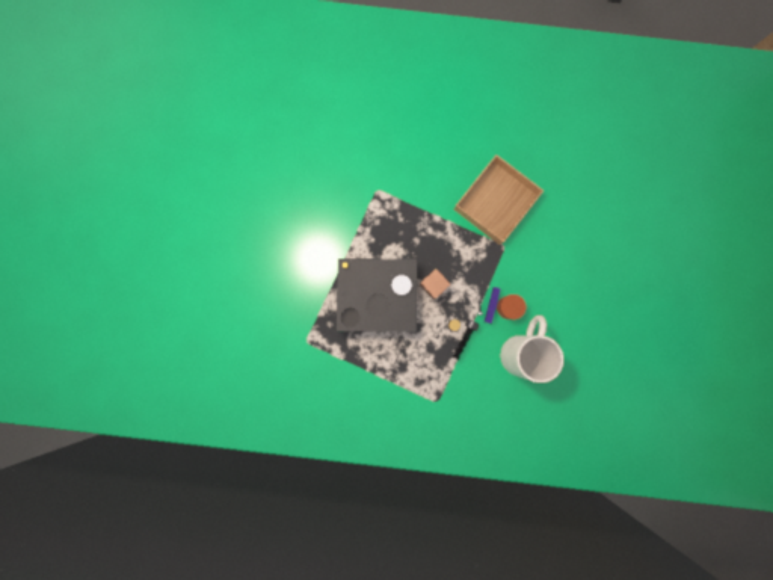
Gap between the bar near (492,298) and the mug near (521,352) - 4 cm
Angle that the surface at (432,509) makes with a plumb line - 0°
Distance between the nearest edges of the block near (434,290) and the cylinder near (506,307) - 10 cm
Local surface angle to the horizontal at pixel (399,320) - 0°
